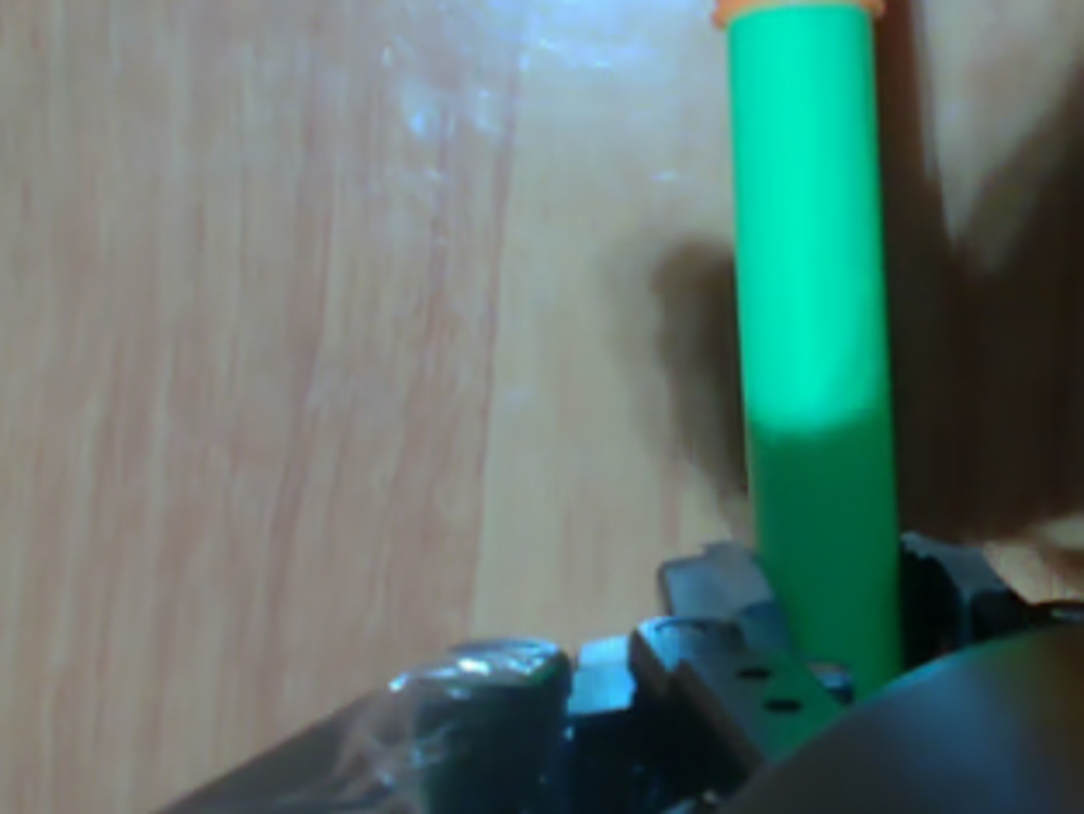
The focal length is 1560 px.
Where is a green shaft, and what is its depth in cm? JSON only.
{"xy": [798, 43], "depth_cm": 18.4}
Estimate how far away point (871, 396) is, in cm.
18.0
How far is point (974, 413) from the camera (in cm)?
25.9
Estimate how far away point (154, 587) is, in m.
0.295
